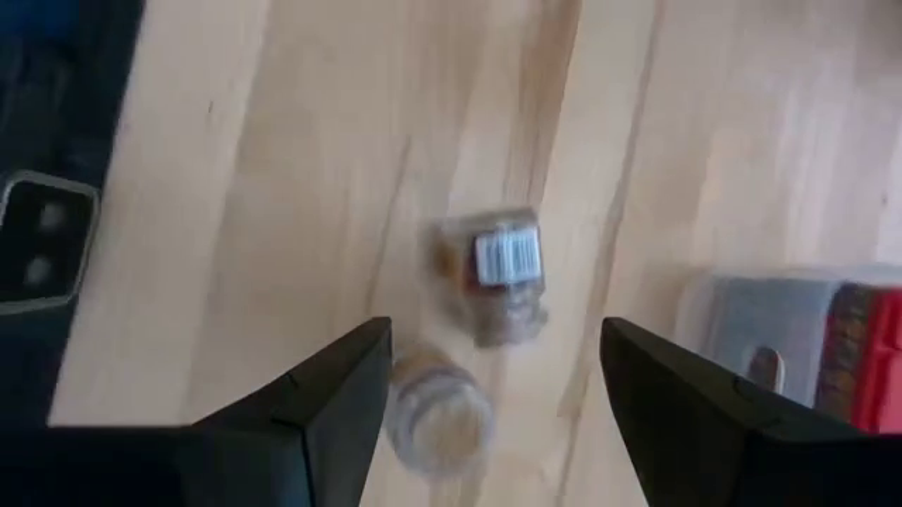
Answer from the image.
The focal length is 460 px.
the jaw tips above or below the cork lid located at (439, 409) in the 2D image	Above
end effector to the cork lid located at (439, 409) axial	33 mm
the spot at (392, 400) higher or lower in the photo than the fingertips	Lower
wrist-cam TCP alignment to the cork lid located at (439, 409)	Left by 15 mm; down by 50 mm
